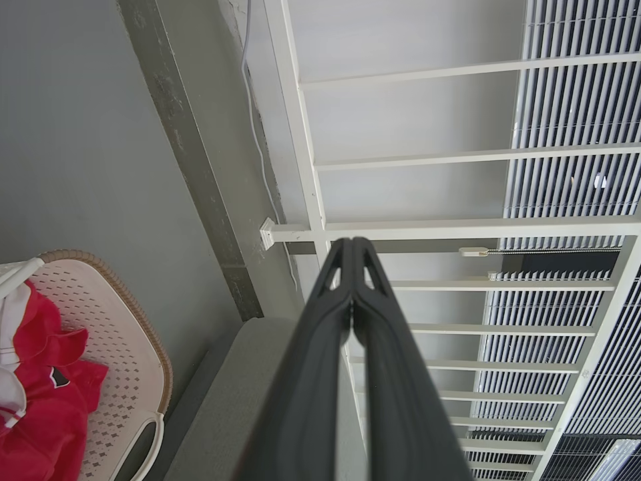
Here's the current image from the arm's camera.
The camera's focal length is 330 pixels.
Query: Is the spot at pixel (611, 362) more remote from the camera than the spot at pixel (235, 286)? Yes or no?
Result: yes
Query: Is the spot at pixel (78, 162) more remote from the camera than the spot at pixel (345, 53)? Yes or no?
Result: no
Query: Is the spot at pixel (607, 262) more remote from the camera than the spot at pixel (81, 210)? Yes or no?
Result: yes
Query: The spot at pixel (611, 362) and the spot at pixel (235, 286): distance?
Result: 50.1 inches
Query: How far do you reckon the spot at pixel (78, 162) is from the spot at pixel (345, 53)?
Result: 26.5 inches
Query: Based on this photo, what's the distance between the spot at pixel (81, 210) and the spot at pixel (607, 262)?
Result: 48.4 inches
Query: Could you estimate how far the spot at pixel (614, 25) is from the camera?
Result: 22.6 inches
